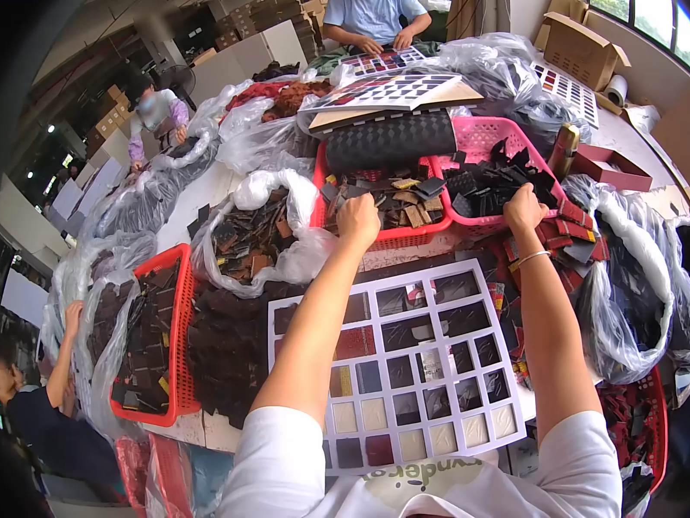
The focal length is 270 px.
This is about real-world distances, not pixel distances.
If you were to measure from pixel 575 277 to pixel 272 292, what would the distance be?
0.616 metres

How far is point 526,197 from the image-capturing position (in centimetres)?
38.3

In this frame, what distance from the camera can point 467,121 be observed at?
63.1cm

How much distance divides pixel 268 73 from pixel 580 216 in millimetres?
1684

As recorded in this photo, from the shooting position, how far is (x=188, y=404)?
1.458 ft

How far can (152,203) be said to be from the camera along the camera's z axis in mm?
873

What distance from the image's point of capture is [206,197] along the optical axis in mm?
903

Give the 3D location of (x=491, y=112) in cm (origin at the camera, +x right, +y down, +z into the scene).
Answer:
(44.8, -46.2, 64.0)

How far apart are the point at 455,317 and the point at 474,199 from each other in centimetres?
23.8

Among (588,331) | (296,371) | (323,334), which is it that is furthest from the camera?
(588,331)

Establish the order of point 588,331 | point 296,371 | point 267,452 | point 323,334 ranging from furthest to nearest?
point 588,331 → point 323,334 → point 296,371 → point 267,452

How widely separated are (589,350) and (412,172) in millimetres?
575

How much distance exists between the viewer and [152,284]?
57.0cm

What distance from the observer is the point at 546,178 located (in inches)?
18.32

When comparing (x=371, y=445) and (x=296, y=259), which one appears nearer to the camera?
(x=371, y=445)

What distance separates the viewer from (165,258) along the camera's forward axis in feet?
2.018

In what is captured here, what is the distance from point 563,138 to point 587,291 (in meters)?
0.394

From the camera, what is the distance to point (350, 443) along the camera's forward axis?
1.172 feet

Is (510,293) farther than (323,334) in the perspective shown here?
Yes

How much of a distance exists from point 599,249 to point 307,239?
0.586 metres

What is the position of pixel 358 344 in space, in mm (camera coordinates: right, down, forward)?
(22, 147, 439)

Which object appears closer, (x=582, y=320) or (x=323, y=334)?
(x=323, y=334)

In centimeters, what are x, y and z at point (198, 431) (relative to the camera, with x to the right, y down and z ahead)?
(-37.5, 42.2, 47.9)
